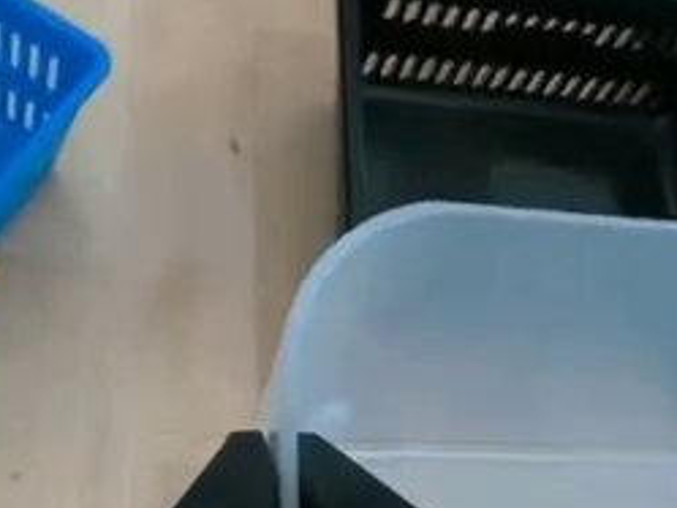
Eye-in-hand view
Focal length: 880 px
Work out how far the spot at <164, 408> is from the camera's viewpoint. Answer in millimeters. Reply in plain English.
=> The camera is separated from the spot at <164, 408> by 262 mm.
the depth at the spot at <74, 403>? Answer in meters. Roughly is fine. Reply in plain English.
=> The spot at <74, 403> sits 0.25 m from the camera.
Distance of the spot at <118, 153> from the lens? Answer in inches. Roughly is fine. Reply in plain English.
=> In this image, the depth of the spot at <118, 153> is roughly 12 in.
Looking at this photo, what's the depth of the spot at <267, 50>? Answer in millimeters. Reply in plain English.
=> The depth of the spot at <267, 50> is 334 mm.
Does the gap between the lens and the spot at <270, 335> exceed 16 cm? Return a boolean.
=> True
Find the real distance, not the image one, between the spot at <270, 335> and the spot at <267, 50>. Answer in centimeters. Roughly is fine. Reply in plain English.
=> The direct distance between the spot at <270, 335> and the spot at <267, 50> works out to 11 cm.
